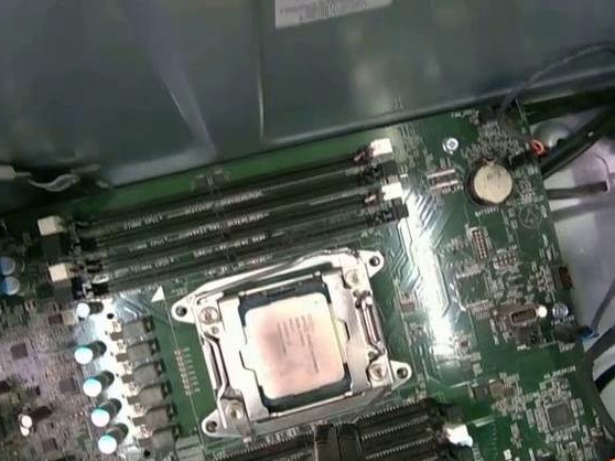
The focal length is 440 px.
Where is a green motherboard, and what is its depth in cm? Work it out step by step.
Location: (438, 197)
Edge pixels: (2, 419), (572, 307)
Size in pixels = √((572 - 2)² + (419 - 307)²) = 581 px
True size ≈ 28.0 cm
Depth = focal length × true size / size in pixels = 440 × 28.0 / 581 = 21.2 cm
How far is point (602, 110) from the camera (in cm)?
24.0
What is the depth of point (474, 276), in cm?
21.9
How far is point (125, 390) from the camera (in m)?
0.203
